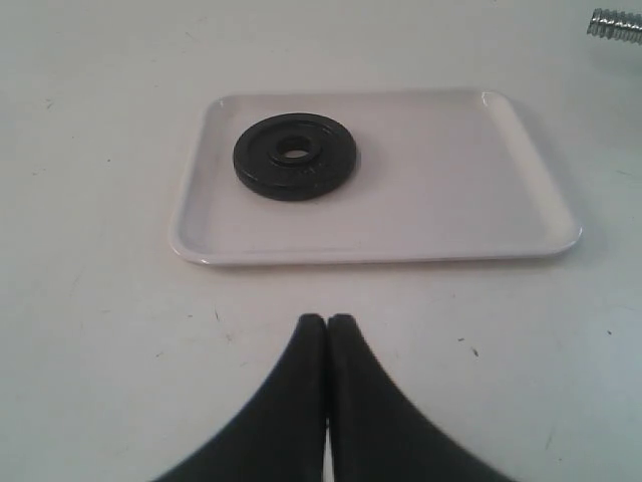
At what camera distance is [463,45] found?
0.520m

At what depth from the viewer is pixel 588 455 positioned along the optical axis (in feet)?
0.708

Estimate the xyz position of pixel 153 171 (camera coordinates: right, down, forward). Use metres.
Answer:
(-0.123, -0.035, 0.367)

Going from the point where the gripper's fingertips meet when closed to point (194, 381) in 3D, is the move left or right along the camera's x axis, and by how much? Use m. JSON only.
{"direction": "left", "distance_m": 0.063}

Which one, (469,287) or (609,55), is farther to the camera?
(609,55)

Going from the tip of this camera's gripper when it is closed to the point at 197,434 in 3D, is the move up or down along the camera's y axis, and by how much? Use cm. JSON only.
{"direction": "down", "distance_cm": 6.5}

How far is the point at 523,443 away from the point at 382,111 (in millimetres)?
280

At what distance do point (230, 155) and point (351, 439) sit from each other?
1.081 feet

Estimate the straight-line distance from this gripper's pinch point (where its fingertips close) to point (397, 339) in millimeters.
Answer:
148

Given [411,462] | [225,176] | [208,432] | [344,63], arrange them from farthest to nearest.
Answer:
1. [344,63]
2. [225,176]
3. [208,432]
4. [411,462]

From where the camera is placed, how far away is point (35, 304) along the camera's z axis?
278 millimetres

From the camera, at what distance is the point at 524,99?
43.7 cm

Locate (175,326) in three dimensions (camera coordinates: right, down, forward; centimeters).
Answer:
(-7.7, 5.8, 26.6)

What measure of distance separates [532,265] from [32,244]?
1.007ft

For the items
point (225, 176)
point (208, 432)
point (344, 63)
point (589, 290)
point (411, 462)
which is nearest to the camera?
point (411, 462)

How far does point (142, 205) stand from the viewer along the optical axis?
339mm

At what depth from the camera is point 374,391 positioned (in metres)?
0.082

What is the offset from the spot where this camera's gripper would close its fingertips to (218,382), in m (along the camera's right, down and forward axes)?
(-0.051, 0.048, 0.123)

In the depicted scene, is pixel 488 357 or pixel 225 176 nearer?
pixel 488 357

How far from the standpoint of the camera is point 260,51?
51.6 centimetres

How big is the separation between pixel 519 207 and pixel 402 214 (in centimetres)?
7.9

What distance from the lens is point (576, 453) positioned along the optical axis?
0.710ft

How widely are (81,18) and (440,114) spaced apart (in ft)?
1.443

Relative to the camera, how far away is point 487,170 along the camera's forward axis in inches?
14.29

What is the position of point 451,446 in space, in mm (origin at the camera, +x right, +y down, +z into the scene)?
(18, 31, 68)

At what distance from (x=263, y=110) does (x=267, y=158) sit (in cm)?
9.0

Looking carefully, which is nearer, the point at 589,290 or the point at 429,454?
the point at 429,454
